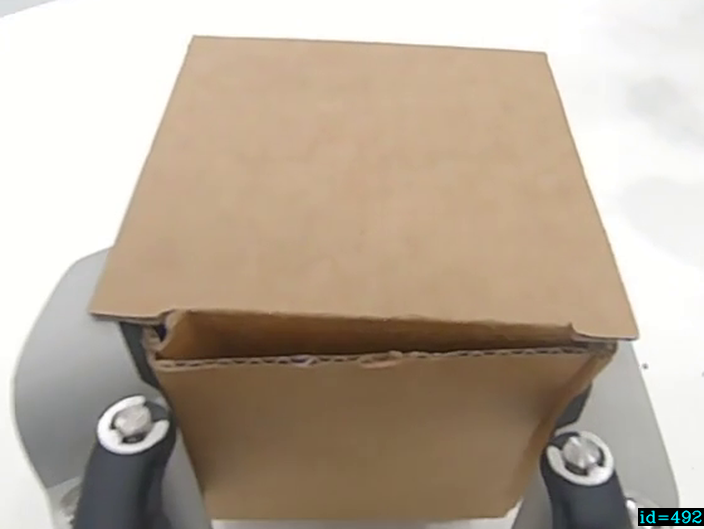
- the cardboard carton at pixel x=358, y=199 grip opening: 9 cm.
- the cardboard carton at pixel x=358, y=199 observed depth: 11 cm.
